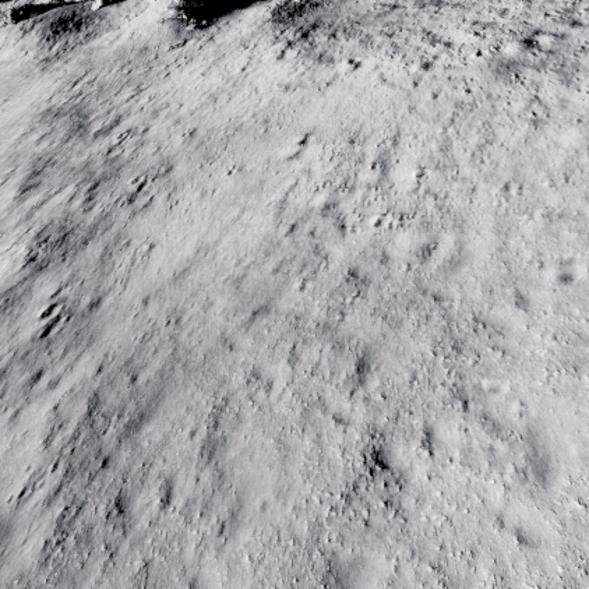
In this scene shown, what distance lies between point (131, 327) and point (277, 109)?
14976mm

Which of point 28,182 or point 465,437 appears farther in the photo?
point 28,182

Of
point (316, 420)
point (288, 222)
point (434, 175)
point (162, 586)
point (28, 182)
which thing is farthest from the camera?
point (28, 182)

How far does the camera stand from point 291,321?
42.2 feet

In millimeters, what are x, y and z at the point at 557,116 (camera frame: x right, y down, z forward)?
(9176, -6210, 14770)

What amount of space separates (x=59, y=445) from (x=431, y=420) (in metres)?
9.44

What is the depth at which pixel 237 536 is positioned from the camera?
29.3ft

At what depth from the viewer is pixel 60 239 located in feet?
68.6

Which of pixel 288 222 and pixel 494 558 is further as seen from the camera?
pixel 288 222

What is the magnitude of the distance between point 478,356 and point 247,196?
39.0ft

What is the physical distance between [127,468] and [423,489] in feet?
22.5

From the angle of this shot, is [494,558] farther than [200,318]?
No

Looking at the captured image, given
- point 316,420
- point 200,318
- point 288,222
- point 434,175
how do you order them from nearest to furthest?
1. point 316,420
2. point 200,318
3. point 434,175
4. point 288,222

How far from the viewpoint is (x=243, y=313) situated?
543 inches

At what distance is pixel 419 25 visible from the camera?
84.8ft

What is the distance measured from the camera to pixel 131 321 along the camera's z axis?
49.6 feet

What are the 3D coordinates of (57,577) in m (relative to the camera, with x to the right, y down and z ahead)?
(-4.70, 5.64, 9.51)

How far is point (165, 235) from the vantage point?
18375 mm

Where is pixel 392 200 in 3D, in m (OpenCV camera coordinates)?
(3.45, -3.30, 15.18)

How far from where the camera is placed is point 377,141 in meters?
18.2

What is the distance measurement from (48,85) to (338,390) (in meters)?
51.0

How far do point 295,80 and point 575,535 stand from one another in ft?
84.9

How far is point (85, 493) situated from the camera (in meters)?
10.8
